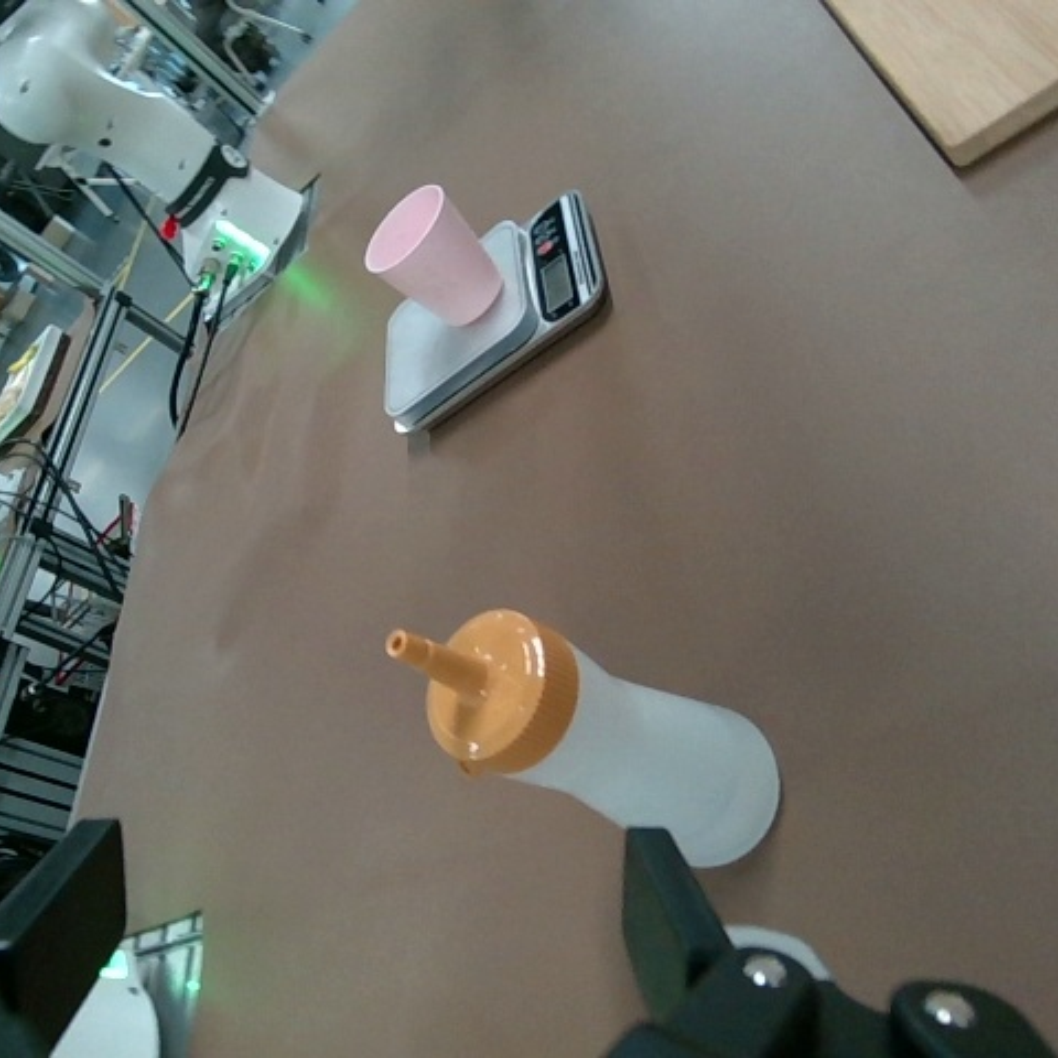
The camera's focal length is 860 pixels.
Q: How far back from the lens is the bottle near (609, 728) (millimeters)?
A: 286mm.
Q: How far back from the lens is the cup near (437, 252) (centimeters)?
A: 59.3cm.
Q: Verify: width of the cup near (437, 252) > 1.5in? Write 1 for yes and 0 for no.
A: 1
